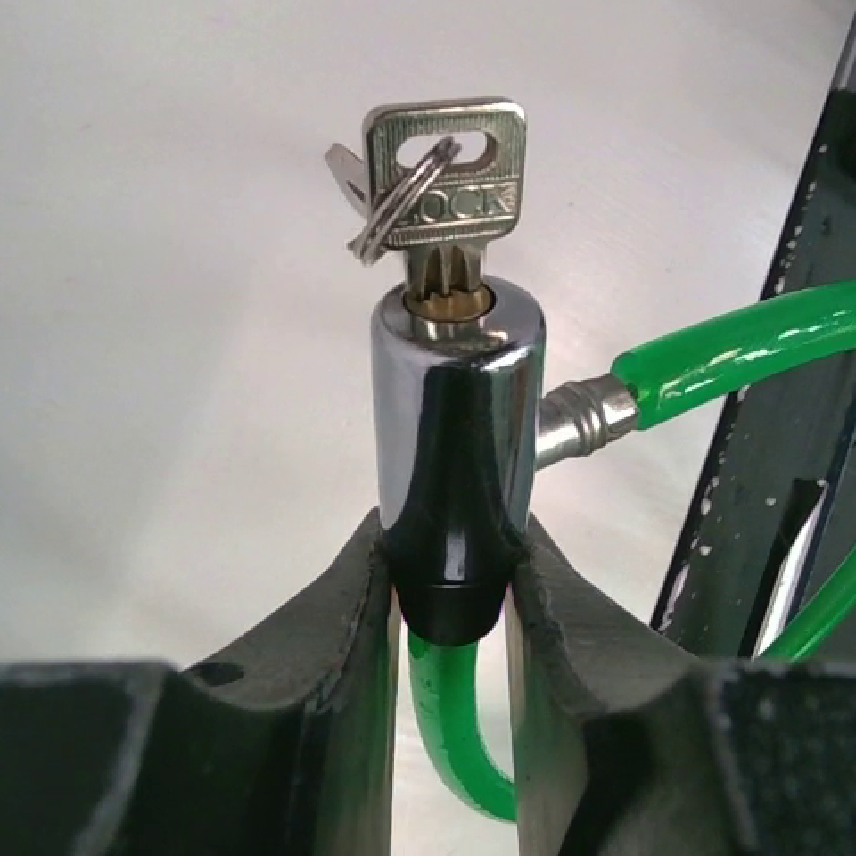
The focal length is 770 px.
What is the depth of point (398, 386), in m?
0.091
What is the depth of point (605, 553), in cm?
29.4
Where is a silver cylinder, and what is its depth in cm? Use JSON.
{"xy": [457, 373], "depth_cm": 8.7}
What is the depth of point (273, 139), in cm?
25.0
